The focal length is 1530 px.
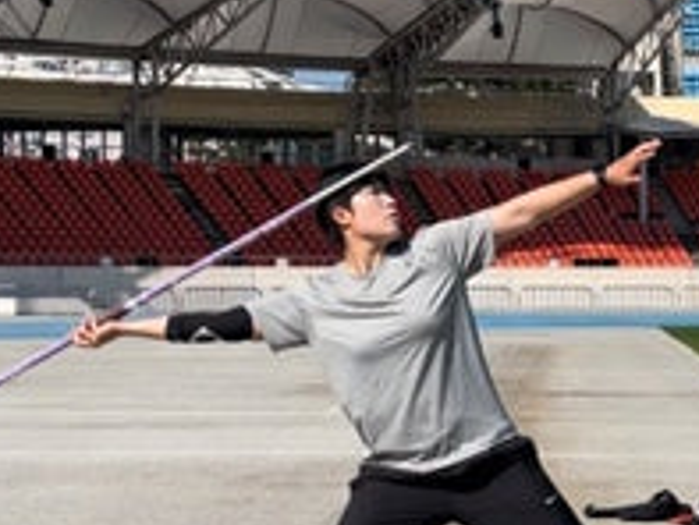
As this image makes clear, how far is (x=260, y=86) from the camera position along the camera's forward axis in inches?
2520

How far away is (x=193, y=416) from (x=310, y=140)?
44.1 m

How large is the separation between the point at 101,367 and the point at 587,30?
31952 millimetres

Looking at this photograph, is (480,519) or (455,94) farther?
(455,94)

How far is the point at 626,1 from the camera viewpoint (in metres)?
52.8

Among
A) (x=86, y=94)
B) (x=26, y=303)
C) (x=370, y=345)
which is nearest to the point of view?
(x=370, y=345)

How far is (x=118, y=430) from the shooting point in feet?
55.4

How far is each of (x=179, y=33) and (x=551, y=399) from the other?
3626 centimetres

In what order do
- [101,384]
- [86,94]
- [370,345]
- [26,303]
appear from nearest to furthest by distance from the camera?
[370,345], [101,384], [26,303], [86,94]

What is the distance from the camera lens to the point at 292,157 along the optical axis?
6198cm

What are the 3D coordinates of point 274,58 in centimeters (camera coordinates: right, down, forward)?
(-269, -755, 5723)

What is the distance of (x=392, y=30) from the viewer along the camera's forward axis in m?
54.9

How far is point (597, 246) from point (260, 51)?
14321mm

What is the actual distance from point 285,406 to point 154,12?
113ft

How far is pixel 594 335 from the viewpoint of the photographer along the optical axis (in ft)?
122

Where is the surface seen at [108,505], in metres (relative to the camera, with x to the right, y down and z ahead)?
(-1.75, 1.79, 11.56)

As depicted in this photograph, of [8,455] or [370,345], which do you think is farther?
[8,455]

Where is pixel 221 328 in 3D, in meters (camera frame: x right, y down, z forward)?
(-0.44, 0.23, 5.46)

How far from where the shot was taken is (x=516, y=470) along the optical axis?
521 centimetres

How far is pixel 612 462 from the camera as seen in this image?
13533 millimetres

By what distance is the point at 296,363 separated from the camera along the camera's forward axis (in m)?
28.5

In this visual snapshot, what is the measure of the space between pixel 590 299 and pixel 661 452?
3355 centimetres

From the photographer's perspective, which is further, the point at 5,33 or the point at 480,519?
the point at 5,33
